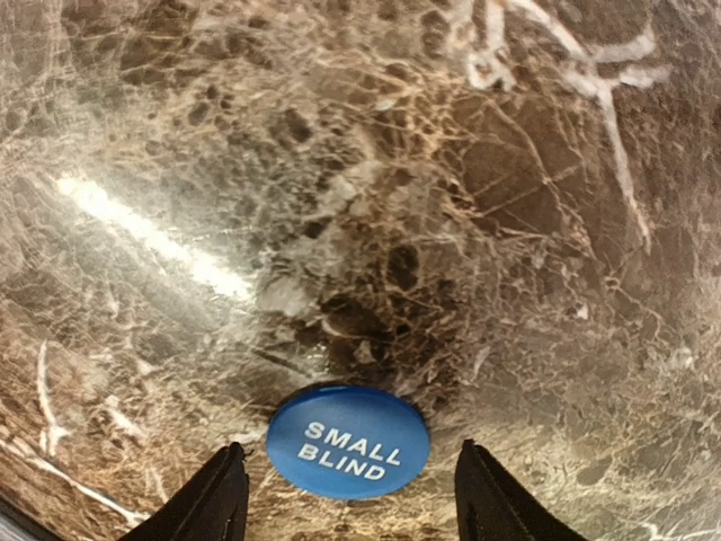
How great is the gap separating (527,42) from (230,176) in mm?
73

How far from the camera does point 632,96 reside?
7.0 centimetres

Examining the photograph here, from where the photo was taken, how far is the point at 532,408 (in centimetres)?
10.3

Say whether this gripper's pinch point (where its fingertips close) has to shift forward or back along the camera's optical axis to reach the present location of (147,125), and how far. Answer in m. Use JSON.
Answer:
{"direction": "back", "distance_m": 0.017}

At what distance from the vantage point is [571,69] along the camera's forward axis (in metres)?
0.069

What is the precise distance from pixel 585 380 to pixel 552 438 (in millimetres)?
25

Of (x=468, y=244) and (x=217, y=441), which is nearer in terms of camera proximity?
(x=468, y=244)

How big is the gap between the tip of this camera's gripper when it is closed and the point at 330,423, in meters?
0.014

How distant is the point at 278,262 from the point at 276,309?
12 millimetres

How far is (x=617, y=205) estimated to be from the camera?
80 mm

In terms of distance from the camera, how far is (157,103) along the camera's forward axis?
0.075 meters

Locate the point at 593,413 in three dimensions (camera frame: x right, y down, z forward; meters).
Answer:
(0.080, 0.047, 0.105)

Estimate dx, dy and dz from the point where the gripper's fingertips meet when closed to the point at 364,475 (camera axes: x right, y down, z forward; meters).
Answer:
(0.004, 0.012, 0.016)

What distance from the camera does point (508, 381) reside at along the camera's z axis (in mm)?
99

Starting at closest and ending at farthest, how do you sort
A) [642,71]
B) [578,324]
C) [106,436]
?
[642,71], [578,324], [106,436]

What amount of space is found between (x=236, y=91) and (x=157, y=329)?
65 millimetres

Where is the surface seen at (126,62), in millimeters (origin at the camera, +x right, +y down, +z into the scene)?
(-52, -49, 71)

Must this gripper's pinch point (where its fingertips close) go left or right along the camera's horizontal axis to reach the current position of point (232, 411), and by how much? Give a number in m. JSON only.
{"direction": "left", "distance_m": 0.035}

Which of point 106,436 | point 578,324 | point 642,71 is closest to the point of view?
point 642,71

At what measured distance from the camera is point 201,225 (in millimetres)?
85

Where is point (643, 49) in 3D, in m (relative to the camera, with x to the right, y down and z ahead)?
(0.073, -0.055, 0.065)

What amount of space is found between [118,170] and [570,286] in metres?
0.117

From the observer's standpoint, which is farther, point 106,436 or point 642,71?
point 106,436

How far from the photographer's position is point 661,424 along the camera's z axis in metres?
0.108

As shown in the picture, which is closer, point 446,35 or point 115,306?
point 446,35

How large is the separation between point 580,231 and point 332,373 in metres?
0.073

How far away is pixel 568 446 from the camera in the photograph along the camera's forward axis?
11.0 cm
